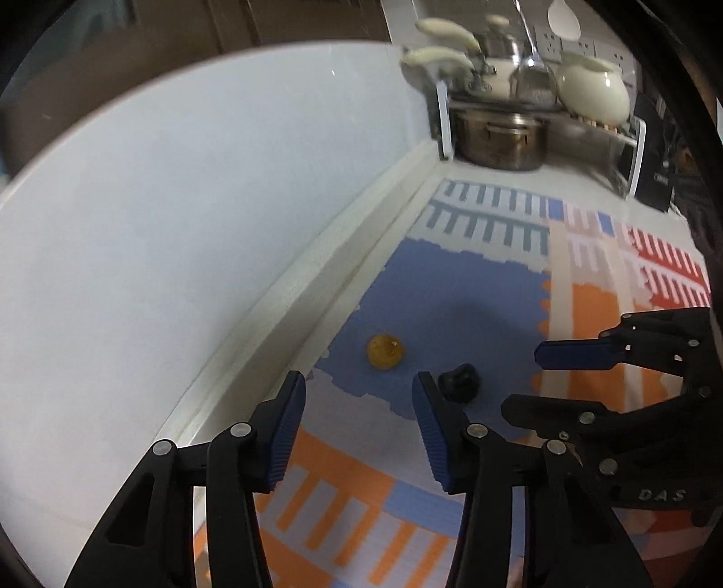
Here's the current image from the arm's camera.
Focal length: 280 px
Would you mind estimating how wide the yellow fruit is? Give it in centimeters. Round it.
3
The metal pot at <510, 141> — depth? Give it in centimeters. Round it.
36
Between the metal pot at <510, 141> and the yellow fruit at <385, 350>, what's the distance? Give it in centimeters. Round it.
43
